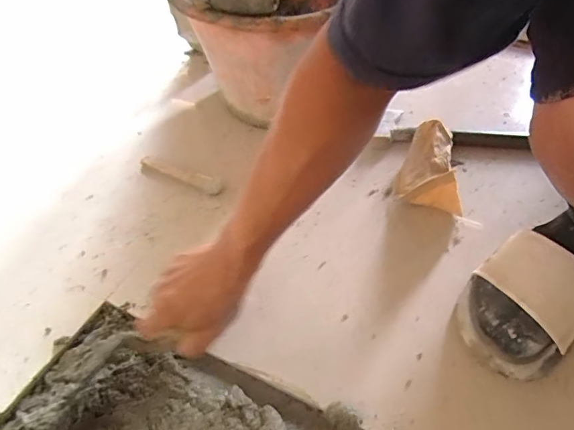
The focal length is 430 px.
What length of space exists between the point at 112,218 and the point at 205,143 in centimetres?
16.8

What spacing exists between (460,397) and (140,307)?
34.4 centimetres

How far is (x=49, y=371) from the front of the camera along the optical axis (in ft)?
1.51

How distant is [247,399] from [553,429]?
0.916ft

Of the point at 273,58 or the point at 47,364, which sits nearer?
the point at 47,364

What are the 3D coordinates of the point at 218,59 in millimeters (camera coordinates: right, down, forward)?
(-91, -210, 595)

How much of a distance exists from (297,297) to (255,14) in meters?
0.33

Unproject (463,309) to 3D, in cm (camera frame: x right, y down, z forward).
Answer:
(18.1, 9.7, 43.2)

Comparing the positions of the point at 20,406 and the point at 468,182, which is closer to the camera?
the point at 20,406

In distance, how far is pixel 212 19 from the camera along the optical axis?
0.51 m

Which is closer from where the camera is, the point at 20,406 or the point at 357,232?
the point at 20,406

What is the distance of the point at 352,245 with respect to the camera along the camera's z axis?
1.708 ft

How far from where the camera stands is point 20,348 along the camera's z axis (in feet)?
1.55

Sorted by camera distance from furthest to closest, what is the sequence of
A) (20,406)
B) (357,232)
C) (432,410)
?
(357,232), (20,406), (432,410)

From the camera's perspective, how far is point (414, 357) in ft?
1.39

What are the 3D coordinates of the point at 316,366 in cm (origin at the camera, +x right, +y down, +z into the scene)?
(3.0, 15.0, 42.9)

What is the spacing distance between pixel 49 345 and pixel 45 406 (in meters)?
0.06

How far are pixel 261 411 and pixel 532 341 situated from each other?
0.26 m

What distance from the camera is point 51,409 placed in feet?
1.42

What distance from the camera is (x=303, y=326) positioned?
0.46 m

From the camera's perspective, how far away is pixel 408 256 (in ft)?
1.65

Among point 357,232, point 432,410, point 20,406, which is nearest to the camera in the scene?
point 432,410

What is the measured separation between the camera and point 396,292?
18.60 inches
